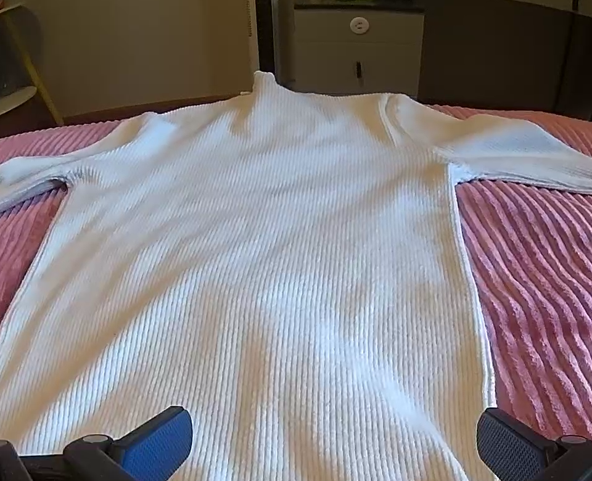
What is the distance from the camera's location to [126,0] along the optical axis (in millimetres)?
1676

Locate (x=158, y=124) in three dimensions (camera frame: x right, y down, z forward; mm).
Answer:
(-175, -150, 557)

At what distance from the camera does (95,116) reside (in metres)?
1.975

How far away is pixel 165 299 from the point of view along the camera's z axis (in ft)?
1.033

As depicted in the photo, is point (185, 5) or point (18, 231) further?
point (185, 5)

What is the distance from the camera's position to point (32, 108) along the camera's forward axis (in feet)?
5.916

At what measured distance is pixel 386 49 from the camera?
1.349 meters

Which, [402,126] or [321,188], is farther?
[402,126]

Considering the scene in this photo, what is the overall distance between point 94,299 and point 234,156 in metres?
0.221

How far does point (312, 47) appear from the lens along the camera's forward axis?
4.481 feet

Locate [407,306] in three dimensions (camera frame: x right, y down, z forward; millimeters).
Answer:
(75, 44, 301)

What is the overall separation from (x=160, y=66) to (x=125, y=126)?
4.844 ft

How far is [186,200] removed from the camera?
1.375 ft

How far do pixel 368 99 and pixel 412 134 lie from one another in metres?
0.102

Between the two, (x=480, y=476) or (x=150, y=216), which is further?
(x=150, y=216)

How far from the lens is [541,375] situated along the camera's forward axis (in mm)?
253

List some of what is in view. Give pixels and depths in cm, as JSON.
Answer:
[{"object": "grey cabinet", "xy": [358, 42], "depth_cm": 134.4}]

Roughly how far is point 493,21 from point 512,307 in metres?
1.743
